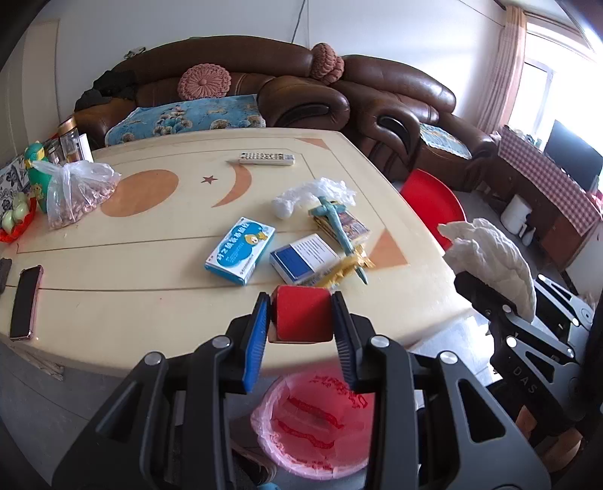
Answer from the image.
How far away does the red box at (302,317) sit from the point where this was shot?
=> 108 mm
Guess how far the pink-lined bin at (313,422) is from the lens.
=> 518 mm
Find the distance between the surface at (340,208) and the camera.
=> 402 mm
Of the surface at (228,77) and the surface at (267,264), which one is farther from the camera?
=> the surface at (228,77)
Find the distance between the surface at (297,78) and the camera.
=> 1250 mm
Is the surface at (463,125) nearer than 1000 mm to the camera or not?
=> no
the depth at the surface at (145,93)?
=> 1155 mm
